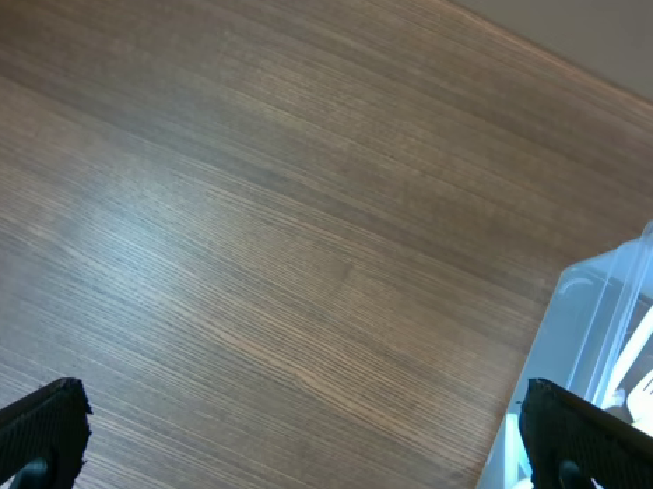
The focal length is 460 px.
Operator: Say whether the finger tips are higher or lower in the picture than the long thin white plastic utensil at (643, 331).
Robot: Lower.
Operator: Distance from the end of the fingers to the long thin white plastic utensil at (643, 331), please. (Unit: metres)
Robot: Approx. 0.374 m.
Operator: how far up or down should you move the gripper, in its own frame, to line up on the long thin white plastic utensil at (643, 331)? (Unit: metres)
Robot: Down: 0.149 m.
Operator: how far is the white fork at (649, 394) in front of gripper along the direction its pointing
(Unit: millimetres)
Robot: Approx. 190 mm.
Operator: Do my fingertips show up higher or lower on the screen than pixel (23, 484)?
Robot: Higher.
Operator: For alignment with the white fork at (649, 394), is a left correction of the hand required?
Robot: No.
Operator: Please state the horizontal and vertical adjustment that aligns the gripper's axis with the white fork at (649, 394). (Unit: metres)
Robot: Right: 0.265 m / down: 0.189 m.
